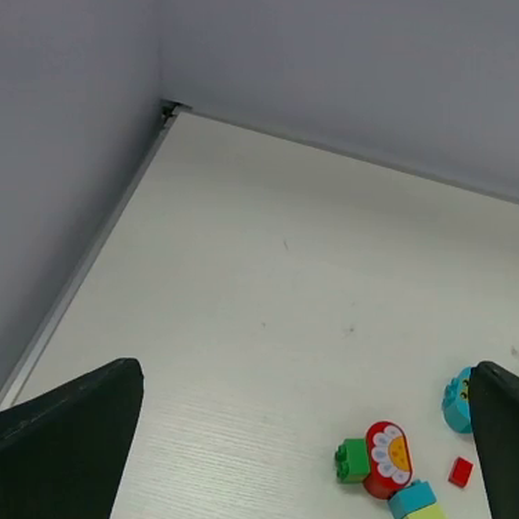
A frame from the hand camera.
(1) What's the distance to the small green plastic brick at 352,460 from the camera position, in m? Use a full sentence.
Solution: The small green plastic brick at 352,460 lies at roughly 0.471 meters from the camera.
(2) Looking down the gripper's axis, how far ahead of the tips is the pale yellow-green square plastic brick at 429,518, in m? Use a full sentence.
Solution: Along the gripper's pointing direction, the pale yellow-green square plastic brick at 429,518 lies ahead of the fingertips by 0.071 meters.
(3) Should the jaws be shifted right to match up with the small green plastic brick at 352,460?
Solution: yes
